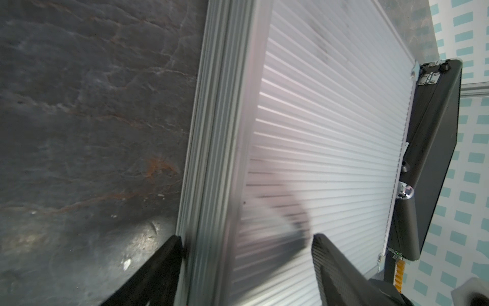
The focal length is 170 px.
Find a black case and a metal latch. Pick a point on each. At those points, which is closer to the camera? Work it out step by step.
Black case: pixel (433, 122), depth ≈ 25.2 cm
Metal latch: pixel (430, 78), depth ≈ 30.5 cm
Depths: 25.2 < 30.5
Answer: black case
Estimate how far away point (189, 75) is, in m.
0.111
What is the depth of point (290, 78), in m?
0.090
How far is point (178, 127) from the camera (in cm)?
11.1
